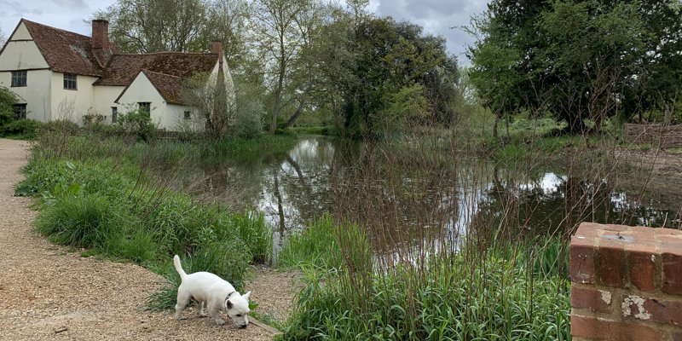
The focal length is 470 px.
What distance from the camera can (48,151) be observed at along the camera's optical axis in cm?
1259

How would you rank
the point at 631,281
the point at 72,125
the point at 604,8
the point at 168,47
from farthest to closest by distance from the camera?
the point at 168,47 > the point at 604,8 > the point at 72,125 > the point at 631,281

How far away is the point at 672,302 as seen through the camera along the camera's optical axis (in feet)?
5.75

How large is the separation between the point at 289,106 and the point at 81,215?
4008cm

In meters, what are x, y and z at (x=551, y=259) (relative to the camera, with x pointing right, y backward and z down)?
(2.64, -5.93, 1.12)

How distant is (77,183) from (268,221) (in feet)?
14.0

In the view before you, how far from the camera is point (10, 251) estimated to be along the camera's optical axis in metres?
6.25

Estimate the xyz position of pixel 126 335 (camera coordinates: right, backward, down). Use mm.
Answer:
(-1866, -4113, 1436)

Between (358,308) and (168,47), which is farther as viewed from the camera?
(168,47)

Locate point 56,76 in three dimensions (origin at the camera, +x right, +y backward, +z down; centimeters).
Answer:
(-1931, -3209, -640)

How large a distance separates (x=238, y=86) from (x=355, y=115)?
49.4 feet

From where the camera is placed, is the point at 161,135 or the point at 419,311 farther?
the point at 161,135

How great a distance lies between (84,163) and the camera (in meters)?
11.6

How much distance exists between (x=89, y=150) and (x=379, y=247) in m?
11.9

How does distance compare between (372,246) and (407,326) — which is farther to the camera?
(372,246)

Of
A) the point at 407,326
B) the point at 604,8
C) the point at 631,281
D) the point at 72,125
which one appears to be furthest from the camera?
the point at 604,8

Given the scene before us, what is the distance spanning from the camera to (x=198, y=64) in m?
35.7

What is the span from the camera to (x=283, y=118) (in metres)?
53.0

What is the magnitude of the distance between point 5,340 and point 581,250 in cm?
437

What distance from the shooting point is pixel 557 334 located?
11.3 ft

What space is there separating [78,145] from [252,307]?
447 inches

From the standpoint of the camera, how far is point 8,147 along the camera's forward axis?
20.4 m

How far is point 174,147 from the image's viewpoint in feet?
68.9
